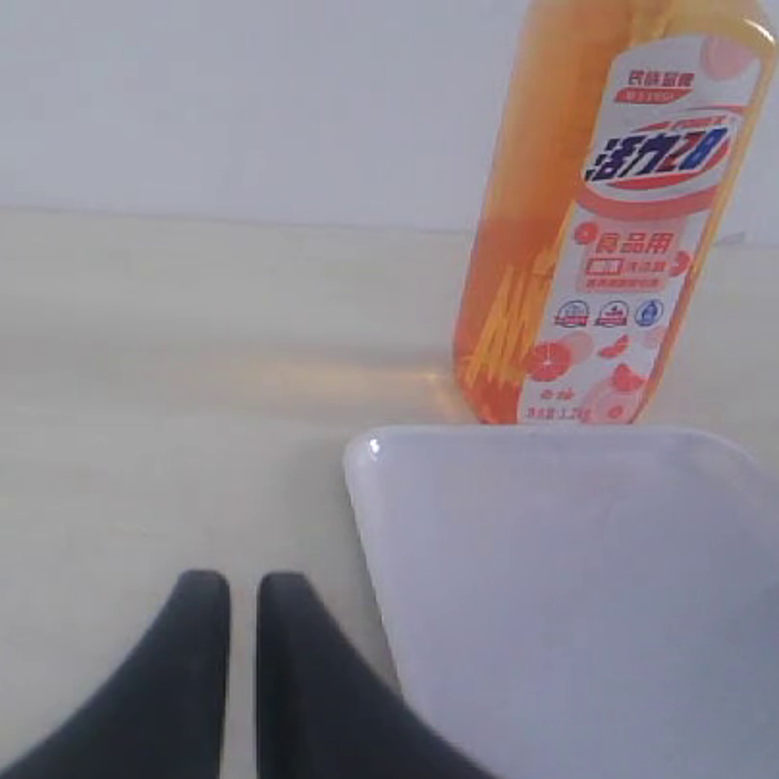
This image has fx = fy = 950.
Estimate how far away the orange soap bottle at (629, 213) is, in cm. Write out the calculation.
Actual span ≈ 10.0 cm
Edges: (489, 181), (714, 233)
Apparent span = √((714 − 489)² + (233 − 181)²) = 231 px
Depth = focal length × actual span ÷ apparent span = 950 × 10.0 ÷ 231 = 41.1 cm
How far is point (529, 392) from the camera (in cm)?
45.6
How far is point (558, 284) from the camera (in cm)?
42.4
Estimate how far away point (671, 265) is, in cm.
42.4
